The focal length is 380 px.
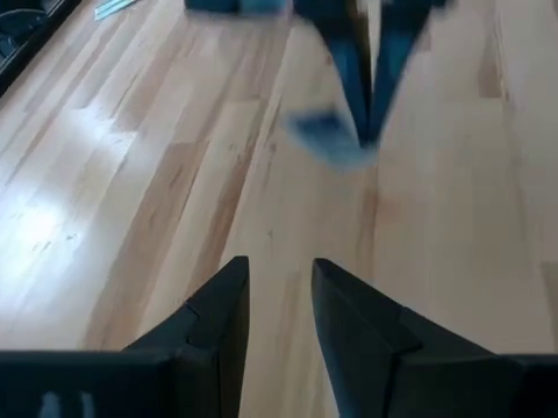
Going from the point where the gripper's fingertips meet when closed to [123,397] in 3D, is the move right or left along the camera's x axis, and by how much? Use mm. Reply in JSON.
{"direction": "left", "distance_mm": 17}

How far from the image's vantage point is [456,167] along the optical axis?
0.25 m

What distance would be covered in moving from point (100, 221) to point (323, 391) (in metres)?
0.22

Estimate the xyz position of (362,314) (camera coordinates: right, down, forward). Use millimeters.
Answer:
(16, 20, 73)

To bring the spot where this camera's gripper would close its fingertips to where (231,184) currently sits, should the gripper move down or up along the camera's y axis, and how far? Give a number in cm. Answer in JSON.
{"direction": "up", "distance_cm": 4.0}

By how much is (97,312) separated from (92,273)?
35mm

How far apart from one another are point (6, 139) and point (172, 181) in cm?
26.9

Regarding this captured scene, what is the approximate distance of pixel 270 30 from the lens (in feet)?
1.34

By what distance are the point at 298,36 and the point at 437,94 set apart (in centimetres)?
16.4

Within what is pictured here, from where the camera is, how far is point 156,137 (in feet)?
1.15

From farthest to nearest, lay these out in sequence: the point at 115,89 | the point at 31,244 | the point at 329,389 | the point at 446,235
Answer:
1. the point at 115,89
2. the point at 31,244
3. the point at 446,235
4. the point at 329,389

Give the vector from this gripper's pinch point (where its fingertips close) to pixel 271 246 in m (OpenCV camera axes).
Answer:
(-0.007, 0.005, 0.142)

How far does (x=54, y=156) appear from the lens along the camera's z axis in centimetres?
37.8

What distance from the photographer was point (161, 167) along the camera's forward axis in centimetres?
32.5

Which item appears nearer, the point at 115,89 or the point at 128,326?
the point at 128,326

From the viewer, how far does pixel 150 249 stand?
0.28 meters

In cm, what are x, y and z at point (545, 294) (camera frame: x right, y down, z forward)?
(13.3, 4.3, 19.7)

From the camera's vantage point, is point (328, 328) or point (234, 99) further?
point (234, 99)

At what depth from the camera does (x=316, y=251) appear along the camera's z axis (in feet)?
0.79

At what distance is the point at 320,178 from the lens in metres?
0.28

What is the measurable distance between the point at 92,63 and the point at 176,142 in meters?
0.24

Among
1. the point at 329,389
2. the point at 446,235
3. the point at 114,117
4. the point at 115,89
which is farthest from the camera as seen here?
the point at 115,89

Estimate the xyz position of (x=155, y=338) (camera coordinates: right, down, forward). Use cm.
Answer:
(-2.0, 2.1, 5.9)

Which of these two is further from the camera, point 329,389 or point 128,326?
point 128,326

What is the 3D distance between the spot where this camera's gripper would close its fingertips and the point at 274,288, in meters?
0.13

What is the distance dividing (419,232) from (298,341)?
0.318 feet

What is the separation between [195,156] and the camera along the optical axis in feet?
1.06
